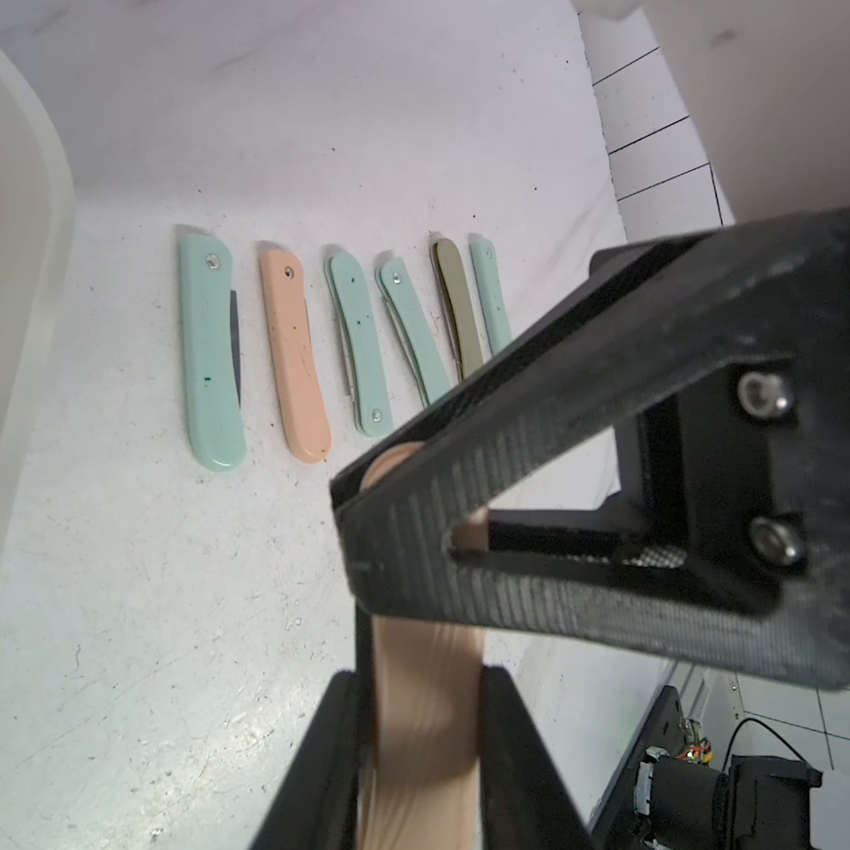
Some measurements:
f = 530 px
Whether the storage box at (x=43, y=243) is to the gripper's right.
No
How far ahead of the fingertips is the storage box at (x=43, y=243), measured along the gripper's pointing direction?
3.2 inches
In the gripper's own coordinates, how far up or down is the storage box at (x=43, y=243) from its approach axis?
Up 2.2 inches
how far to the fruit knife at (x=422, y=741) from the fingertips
0.5 inches
